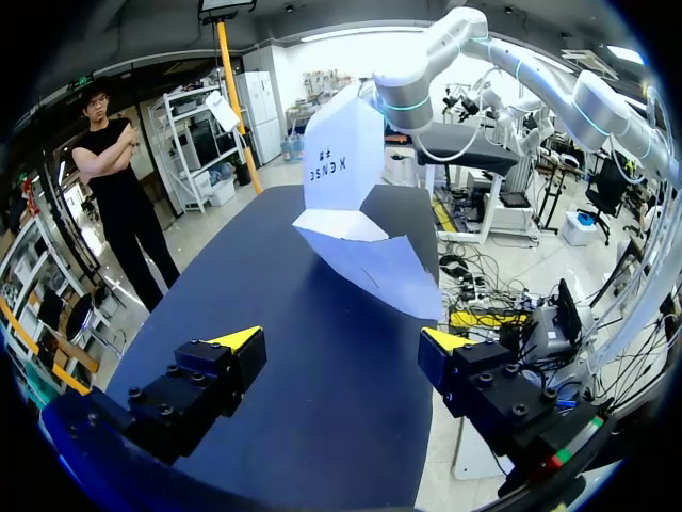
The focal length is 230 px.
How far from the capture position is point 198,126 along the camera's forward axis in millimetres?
2334

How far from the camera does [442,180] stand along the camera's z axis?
6.636ft

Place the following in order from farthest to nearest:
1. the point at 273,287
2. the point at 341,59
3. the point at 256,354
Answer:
1. the point at 341,59
2. the point at 273,287
3. the point at 256,354

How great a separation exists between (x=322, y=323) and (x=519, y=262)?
1.707m

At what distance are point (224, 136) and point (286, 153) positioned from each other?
121.4 cm

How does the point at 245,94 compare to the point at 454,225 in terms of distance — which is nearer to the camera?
the point at 454,225

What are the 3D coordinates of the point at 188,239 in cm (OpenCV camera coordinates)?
(-187.6, -12.9, 226.5)

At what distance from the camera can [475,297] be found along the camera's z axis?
1.184 meters

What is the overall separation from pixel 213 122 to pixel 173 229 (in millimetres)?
1915

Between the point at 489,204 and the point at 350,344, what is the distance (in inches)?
60.94

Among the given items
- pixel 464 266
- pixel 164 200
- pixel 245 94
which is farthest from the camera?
pixel 245 94

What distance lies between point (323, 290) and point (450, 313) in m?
0.991

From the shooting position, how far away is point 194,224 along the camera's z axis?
252.9 cm

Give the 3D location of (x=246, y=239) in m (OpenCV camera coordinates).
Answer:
(-0.291, -0.032, 0.638)

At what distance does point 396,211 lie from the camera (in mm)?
652

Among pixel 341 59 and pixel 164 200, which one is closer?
pixel 164 200

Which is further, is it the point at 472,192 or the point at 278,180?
the point at 278,180

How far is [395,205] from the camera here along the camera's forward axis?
0.681 meters

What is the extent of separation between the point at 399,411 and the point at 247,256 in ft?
1.675

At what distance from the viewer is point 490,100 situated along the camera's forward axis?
910mm

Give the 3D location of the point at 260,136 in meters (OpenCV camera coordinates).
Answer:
(-1.553, -2.155, 3.662)

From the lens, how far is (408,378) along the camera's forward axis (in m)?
0.294

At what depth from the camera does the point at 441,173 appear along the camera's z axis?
1.945 metres
